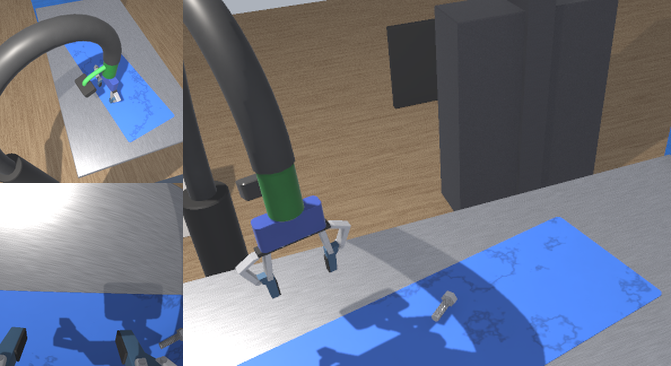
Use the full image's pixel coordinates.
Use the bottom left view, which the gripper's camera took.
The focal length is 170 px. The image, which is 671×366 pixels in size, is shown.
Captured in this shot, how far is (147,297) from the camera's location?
21.6cm

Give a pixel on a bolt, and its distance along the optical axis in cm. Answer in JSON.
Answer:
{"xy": [174, 338], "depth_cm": 22.9}

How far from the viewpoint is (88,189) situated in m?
0.171

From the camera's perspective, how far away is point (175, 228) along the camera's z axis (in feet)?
0.642

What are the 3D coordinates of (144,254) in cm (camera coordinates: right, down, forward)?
(6.6, -2.6, 20.0)

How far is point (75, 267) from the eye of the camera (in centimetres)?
19.4

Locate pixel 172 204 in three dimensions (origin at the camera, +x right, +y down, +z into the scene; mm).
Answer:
(106, -91, 186)

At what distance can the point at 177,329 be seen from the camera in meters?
0.241

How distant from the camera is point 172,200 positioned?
0.185 metres

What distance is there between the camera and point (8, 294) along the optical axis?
19.2 cm

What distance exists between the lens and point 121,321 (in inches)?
8.72
